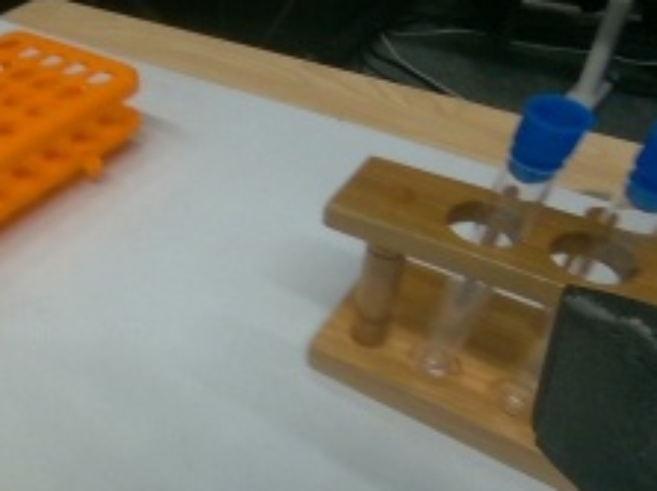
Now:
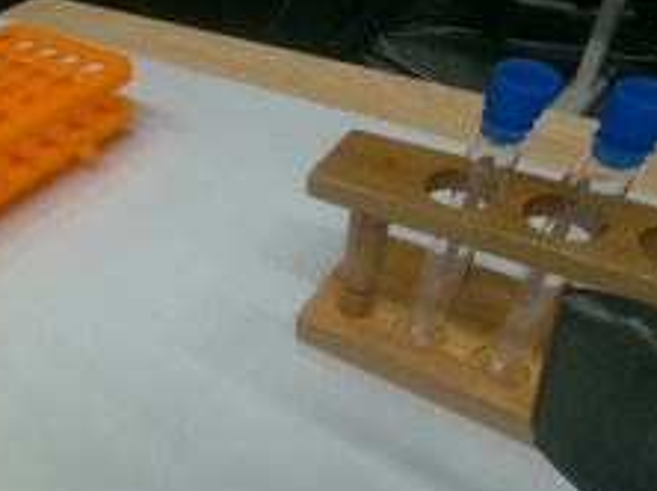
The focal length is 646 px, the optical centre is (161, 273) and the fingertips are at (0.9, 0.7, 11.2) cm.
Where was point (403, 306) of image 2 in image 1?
[419, 335]
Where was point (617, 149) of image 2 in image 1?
[652, 193]
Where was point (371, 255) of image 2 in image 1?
[387, 285]
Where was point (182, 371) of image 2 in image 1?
[189, 397]
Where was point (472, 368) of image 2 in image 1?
[489, 401]
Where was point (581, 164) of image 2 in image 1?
[612, 202]
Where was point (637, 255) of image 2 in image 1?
out of view
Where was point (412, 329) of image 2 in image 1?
[427, 360]
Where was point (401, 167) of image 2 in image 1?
[421, 199]
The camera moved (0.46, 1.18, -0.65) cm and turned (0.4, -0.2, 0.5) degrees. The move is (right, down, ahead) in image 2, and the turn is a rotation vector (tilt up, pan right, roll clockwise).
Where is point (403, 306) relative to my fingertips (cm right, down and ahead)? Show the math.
Same point in image 1: (419, 335)
Lens distortion: small
Without the rotation = (419, 335) rotated by (-0.4, 0.2, -0.5) degrees = (422, 337)
Shift in y = 337 - 306 = 31 px
Pixels from centre = 337 - 273 = 64 px
Depth = (focal length * move down - pixels from centre * move ahead) / shift = (646 * 1.18 - 64 * (-0.65)) / 31 = (762.28 - (-41.6)) / 31 = 803.88 / 31 = 25.9 cm
Right of the camera = (x - centre x) * depth / focal length = (403 - 161) * 25.9 / 646 = 9.7 cm
Down from the camera = (y - centre y) * depth / focal length = (306 - 273) * 25.9 / 646 = 1.3 cm
From the fingertips = (right, down, depth) - fingertips = (9.7, 1.3, 25.9) - (0.9, 0.7, 11.2) = (8.8, 0.6, 14.7) cm
Between the fingers? no
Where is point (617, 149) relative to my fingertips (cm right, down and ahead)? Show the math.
Same point in image 1: (652, 193)
Lens distortion: small
Without the rotation = (652, 193) rotated by (-0.4, 0.2, -0.5) degrees = (654, 193)
Shift in y = 193 - 149 = 44 px
Pixels from centre = 193 - 273 = -80 px
Depth = (focal length * move down - pixels from centre * move ahead) / shift = (646 * 1.18 - (-80) * (-0.65)) / 44 = (762.28 - 52) / 44 = 710.28 / 44 = 16.1 cm
Right of the camera = (x - centre x) * depth / focal length = (617 - 161) * 16.1 / 646 = 11.4 cm
Down from the camera = (y - centre y) * depth / focal length = (149 - 273) * 16.1 / 646 = -3.1 cm
From the fingertips = (right, down, depth) - fingertips = (11.4, -3.1, 16.1) - (0.9, 0.7, 11.2) = (10.5, -3.8, 4.9) cm
Between the fingers? no
